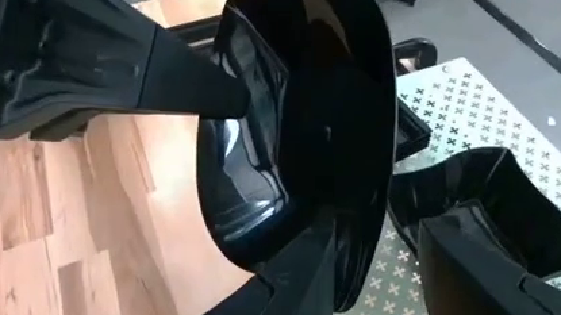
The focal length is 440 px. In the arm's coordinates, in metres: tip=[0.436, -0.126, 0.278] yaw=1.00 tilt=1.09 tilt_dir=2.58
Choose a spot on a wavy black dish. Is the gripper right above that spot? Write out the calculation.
Wavy black dish: pixel (477, 184)
Where the gripper would land: (384, 234)
Error right in the image ≈ 0.072 m
Error up in the image ≈ 0.114 m
Image right, in the arm's axes = (cos(yaw), sin(yaw)) = (cos(1.00), sin(1.00)) = (0.540, 0.841)
Image up, in the arm's axes = (-sin(yaw), cos(yaw)) = (-0.841, 0.540)
Move = error right × image right + error up × image up = 0.072 × (0.540, 0.841) + 0.114 × (-0.841, 0.540) = (-0.057, 0.122) m
Target = tip + move = (0.436, -0.126) + (-0.057, 0.122) = (0.379, -0.004) m
Length of the move = √((-0.057)² + 0.122²) = 0.135 m
Lined up (within 0.02 m)? 0.135 ≥ 0.02, so no
